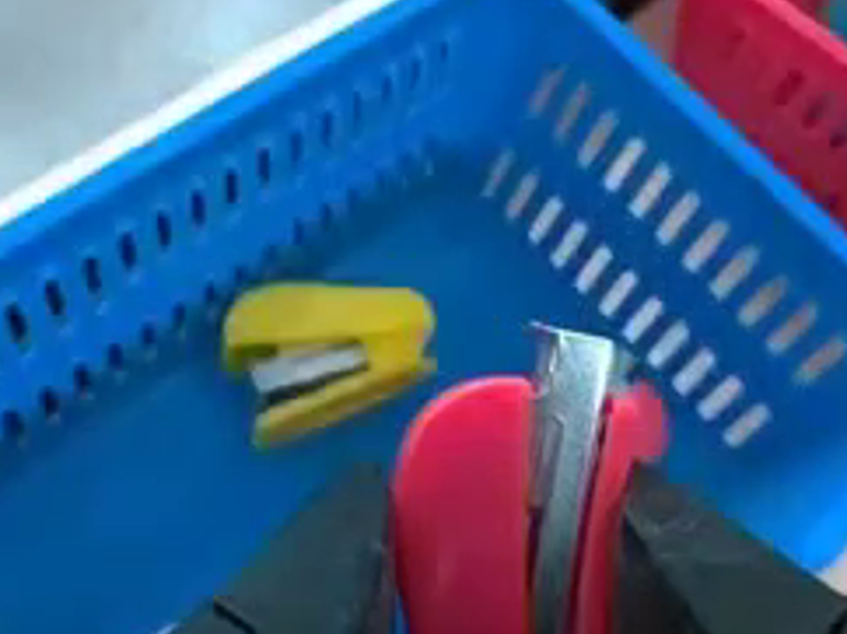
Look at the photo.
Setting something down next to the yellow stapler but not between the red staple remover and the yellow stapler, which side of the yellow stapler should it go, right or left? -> Left
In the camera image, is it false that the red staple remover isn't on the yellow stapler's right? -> Yes
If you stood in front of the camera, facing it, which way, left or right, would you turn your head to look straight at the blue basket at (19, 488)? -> Right
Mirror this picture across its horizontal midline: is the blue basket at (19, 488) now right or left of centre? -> Left
